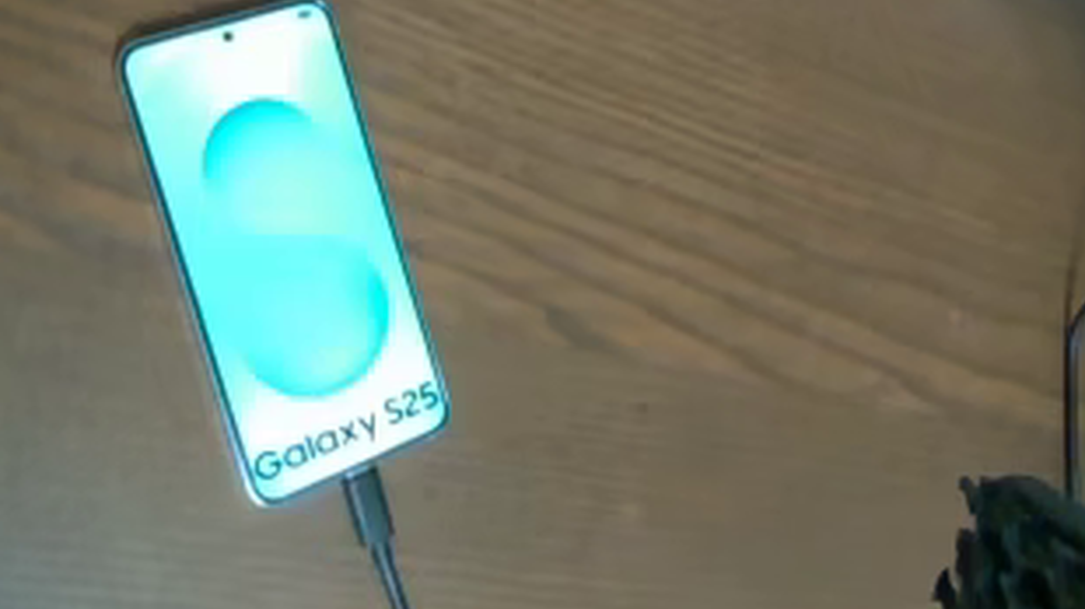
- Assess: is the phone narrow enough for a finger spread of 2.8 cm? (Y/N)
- N
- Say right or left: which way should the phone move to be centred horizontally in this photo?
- right
